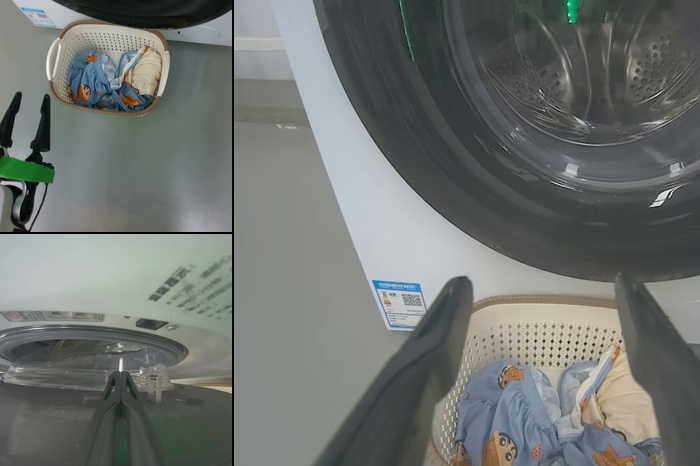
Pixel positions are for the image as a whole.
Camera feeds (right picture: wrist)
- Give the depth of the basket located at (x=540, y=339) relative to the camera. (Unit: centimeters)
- 52.8 centimeters
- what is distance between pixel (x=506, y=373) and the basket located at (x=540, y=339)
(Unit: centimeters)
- 7.3 centimeters
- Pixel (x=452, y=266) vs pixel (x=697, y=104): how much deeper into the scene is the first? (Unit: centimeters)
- 16.3 centimeters
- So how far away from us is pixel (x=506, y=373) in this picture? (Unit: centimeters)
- 48.8 centimeters
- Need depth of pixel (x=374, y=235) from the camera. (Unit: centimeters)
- 48.6 centimeters
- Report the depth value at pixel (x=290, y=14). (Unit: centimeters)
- 33.6 centimeters
